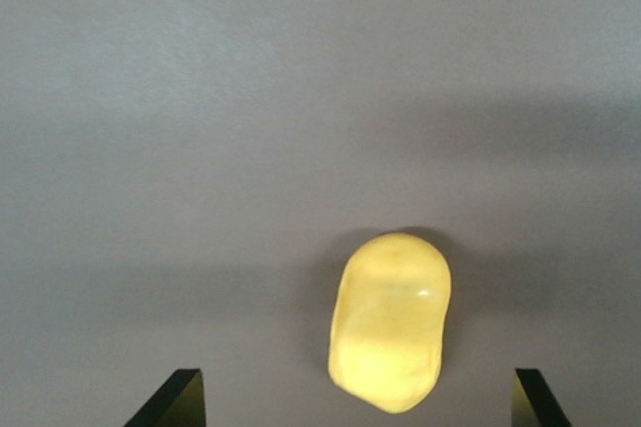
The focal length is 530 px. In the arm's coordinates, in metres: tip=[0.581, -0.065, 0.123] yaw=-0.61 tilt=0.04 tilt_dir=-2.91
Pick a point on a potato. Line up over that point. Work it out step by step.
Potato: at (388, 319)
Where the gripper would land: (374, 319)
Gap right in the image ≈ 0.006 m
Gap up in the image ≈ 0.000 m
Image right, in the arm's axes = (cos(yaw), sin(yaw)) = (cos(-0.61), sin(-0.61)) = (0.820, -0.573)
Image up, in the arm's axes = (-sin(yaw), cos(yaw)) = (0.573, 0.820)
Move = gap right × image right + gap up × image up = 0.006 × (0.820, -0.573) + 0.000 × (0.573, 0.820) = (0.005, -0.003) m
Goal = tip + move = (0.581, -0.065) + (0.005, -0.003) = (0.586, -0.068) m
Distance to move = √(0.005² + (-0.003)²) = 0.006 m
Lined up before the move (within 0.02 m)? 0.006 < 0.02, so yes
